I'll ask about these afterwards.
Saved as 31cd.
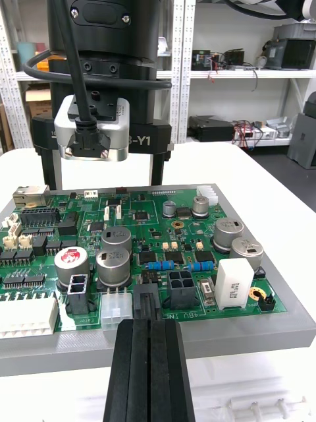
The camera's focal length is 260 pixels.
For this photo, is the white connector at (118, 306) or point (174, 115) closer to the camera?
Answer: Of point (174, 115) and the white connector at (118, 306), the one nearer the lens is the white connector at (118, 306).
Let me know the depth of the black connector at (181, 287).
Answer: The picture puts the black connector at (181, 287) at a depth of 12.6cm.
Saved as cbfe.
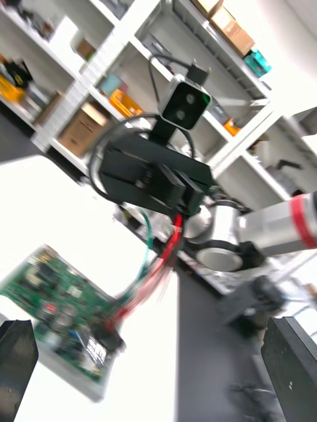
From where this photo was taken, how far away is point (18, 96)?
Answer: The distance from the camera to point (18, 96) is 235.1cm.
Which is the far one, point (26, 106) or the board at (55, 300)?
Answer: Looking at point (26, 106) and the board at (55, 300), the one further back is point (26, 106).
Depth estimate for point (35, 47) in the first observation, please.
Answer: The distance from the camera to point (35, 47) in the first observation comes out to 214.0cm.
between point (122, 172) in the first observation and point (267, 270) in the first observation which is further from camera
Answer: Of the pair point (122, 172) in the first observation and point (267, 270) in the first observation, the one farther out is point (122, 172) in the first observation.
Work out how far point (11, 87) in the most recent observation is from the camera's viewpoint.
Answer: Relative to the camera, point (11, 87) in the most recent observation sits at a depth of 229.5cm.
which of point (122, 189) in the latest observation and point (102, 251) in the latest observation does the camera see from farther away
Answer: Of point (122, 189) in the latest observation and point (102, 251) in the latest observation, the camera is farther from point (102, 251) in the latest observation.
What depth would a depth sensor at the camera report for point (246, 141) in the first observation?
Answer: Along the camera's viewing axis, point (246, 141) in the first observation is 249.8cm out.
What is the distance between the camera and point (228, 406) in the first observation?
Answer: The range from the camera to point (228, 406) in the first observation is 16.8cm.
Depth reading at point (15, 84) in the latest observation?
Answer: From the lens, point (15, 84) in the latest observation is about 232.7cm away.
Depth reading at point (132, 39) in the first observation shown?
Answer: Relative to the camera, point (132, 39) in the first observation shown sits at a depth of 18.8cm.
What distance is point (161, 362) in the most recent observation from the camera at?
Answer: Point (161, 362) in the most recent observation has a depth from the camera of 63.5cm.
